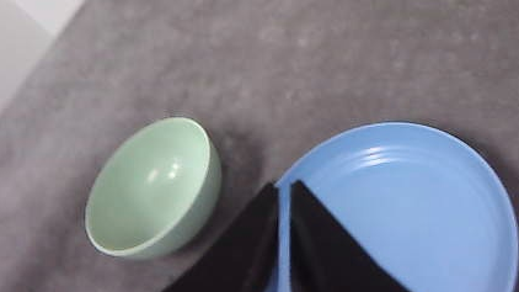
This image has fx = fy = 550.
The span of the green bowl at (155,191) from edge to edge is 13 centimetres.
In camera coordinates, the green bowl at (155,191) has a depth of 55 centimetres.
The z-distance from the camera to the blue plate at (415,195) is 42 centimetres.
